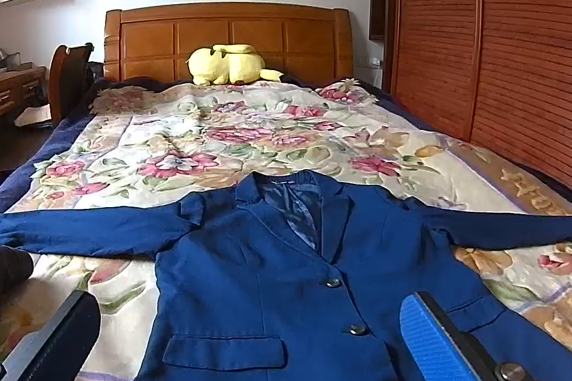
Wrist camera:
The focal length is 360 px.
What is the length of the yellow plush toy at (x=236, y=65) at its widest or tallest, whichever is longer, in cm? Around 37.6 cm
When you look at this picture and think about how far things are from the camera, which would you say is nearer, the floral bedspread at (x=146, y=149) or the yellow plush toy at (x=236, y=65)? The floral bedspread
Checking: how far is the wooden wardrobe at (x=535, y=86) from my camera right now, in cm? Around 79.6 cm
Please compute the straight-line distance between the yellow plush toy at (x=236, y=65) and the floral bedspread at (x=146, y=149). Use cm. Around 86.2 cm
